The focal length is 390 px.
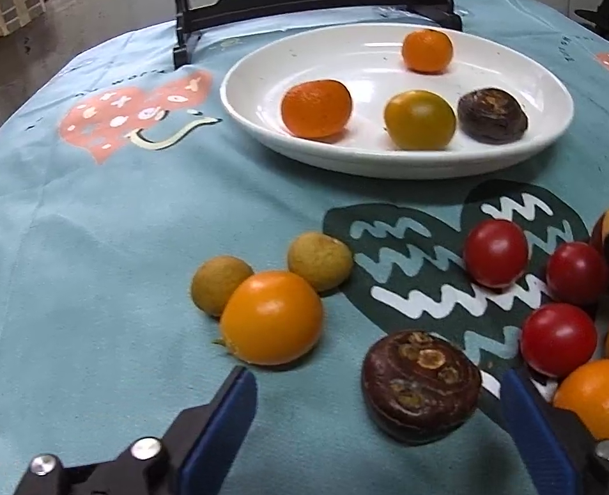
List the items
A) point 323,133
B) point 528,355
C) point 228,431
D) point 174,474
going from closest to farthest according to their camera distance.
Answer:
point 174,474 → point 228,431 → point 528,355 → point 323,133

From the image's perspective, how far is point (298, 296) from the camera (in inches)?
5.55

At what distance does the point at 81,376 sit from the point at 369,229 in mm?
153

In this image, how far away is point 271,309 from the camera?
137mm

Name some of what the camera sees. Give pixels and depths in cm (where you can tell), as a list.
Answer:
- white plate (275,72): 31.6 cm
- blue tablecloth (121,258): 19.8 cm
- dark brown water chestnut (420,385)
- yellow-green fruit (420,119): 20.1 cm

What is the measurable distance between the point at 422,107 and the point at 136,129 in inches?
8.91

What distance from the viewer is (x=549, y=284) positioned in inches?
5.91

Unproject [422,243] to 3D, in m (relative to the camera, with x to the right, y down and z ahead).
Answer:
(0.057, -0.002, 0.185)

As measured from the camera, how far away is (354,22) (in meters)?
0.460

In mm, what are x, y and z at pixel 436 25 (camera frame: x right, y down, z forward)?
(164, -303, 449)

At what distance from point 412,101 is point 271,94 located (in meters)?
0.136

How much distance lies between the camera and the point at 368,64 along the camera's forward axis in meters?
0.334

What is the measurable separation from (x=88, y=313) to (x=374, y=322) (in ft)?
0.461

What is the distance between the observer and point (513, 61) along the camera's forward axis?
0.933ft

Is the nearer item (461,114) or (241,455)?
(241,455)

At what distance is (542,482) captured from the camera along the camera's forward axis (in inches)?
2.57

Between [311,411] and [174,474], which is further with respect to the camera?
[311,411]

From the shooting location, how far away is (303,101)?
0.722ft
